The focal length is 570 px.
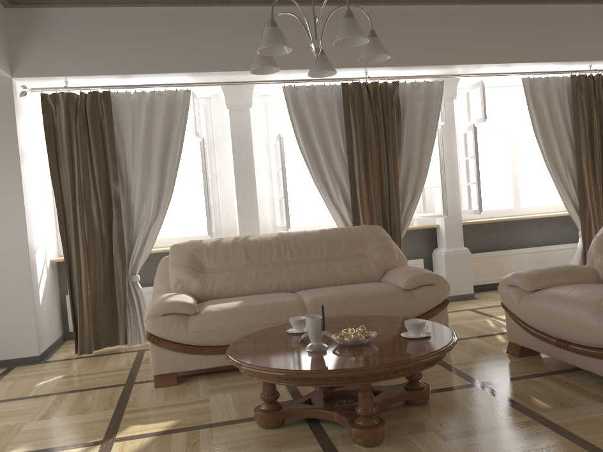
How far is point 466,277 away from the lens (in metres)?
5.84

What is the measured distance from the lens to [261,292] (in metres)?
4.27

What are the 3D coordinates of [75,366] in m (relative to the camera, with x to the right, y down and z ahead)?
(-1.74, 1.09, 4.37)

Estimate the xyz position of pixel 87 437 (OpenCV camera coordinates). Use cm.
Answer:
(-109, 107, 288)

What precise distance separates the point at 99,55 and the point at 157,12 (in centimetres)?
60

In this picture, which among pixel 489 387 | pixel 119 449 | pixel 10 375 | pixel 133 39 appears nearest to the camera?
pixel 119 449

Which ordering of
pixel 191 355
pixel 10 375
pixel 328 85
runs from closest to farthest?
pixel 191 355, pixel 10 375, pixel 328 85

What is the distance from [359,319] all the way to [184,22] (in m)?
3.01

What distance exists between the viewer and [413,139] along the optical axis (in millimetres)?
5393

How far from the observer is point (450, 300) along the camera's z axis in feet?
19.1

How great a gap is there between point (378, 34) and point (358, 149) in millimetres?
1051

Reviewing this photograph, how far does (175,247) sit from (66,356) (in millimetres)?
1424

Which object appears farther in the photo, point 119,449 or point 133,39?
point 133,39

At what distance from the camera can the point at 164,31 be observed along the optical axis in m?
4.77

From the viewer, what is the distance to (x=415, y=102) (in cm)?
541

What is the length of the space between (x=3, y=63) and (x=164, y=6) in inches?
52.8

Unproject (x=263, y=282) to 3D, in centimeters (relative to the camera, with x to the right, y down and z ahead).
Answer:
(-29, 42, 425)

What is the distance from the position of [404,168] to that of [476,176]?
2.75 feet

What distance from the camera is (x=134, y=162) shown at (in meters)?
4.90

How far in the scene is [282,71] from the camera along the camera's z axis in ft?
16.4

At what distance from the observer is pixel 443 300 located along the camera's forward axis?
398 centimetres

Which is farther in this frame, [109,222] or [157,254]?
[157,254]

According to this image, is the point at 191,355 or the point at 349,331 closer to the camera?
the point at 349,331
